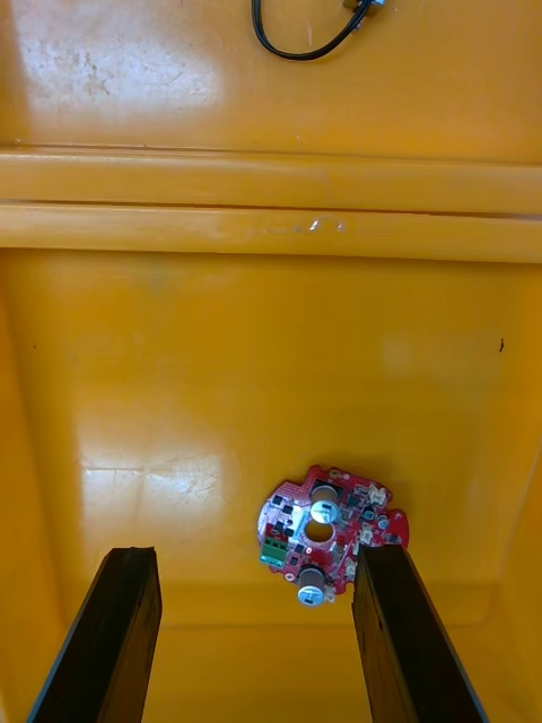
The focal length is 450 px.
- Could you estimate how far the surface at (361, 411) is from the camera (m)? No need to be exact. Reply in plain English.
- The surface at (361, 411) has a depth from the camera of 0.25 m.
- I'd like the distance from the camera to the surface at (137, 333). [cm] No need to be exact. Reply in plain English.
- From the lens, the surface at (137, 333) is about 23 cm away.
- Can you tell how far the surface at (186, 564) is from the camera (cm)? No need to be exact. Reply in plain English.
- Along the camera's viewing axis, the surface at (186, 564) is 29 cm out.
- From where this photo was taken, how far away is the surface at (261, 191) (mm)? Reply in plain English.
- The distance from the camera to the surface at (261, 191) is 149 mm.
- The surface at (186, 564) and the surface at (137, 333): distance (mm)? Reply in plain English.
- A string stretched from the surface at (186, 564) to the surface at (137, 333) would measure 163 mm.
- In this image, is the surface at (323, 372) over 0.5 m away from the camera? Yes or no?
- no
